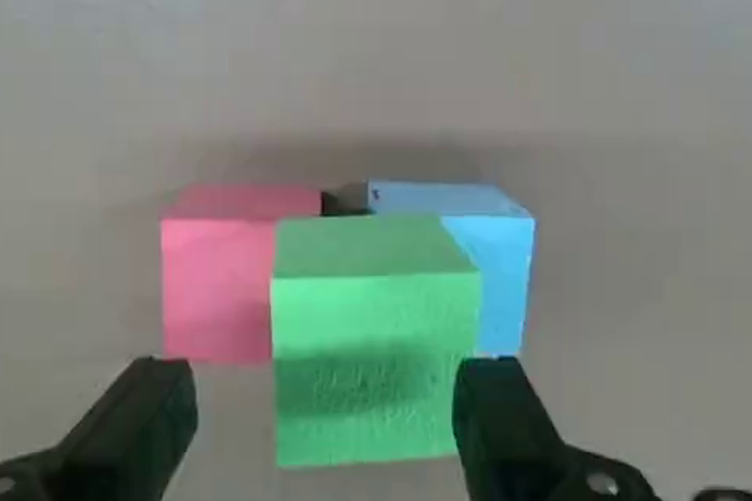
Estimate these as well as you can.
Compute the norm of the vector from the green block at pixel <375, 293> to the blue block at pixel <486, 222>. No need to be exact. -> 3 in
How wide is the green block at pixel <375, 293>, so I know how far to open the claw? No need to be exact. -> 2 in
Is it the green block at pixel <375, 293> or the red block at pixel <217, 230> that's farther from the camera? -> The red block
